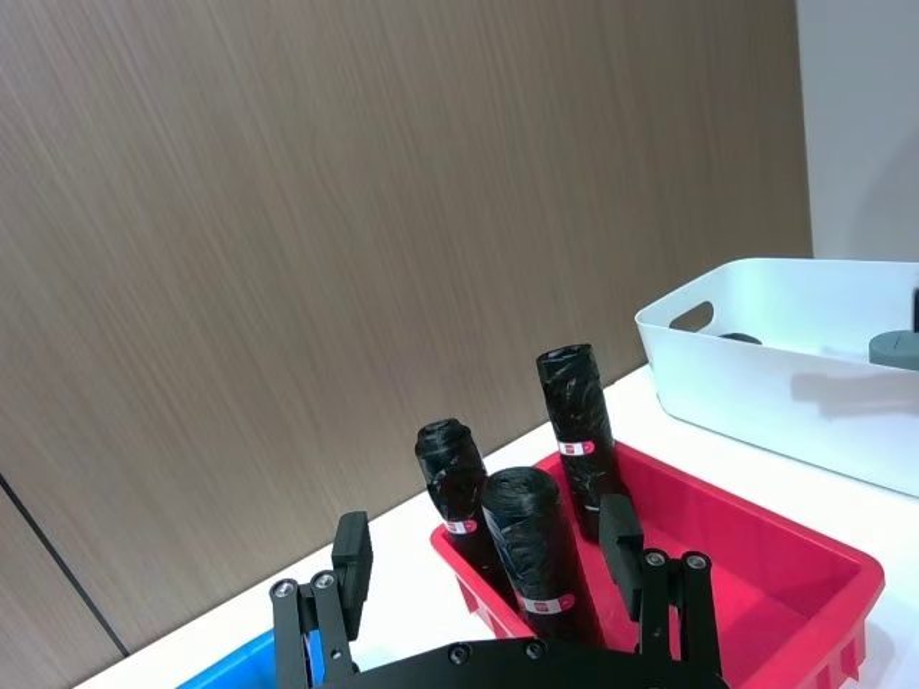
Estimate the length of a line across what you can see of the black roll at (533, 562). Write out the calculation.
Physical size ≈ 3.9 cm
Endpoints: (507, 571), (576, 550)
Size in the image = √((576 - 507)² + (571 - 550)²) = 72 px
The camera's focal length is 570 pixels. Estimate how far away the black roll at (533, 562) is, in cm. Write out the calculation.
Distance from the camera = focal length × physical size / size in the image = 570 × 3.9 / 72 = 30.9 cm
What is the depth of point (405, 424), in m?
0.593
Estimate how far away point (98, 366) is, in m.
0.459
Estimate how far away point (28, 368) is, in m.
0.438
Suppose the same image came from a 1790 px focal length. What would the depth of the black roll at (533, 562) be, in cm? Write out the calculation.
Distance from the camera = focal length × physical size / size in the image = 1790 × 3.9 / 72 = 97.0 cm
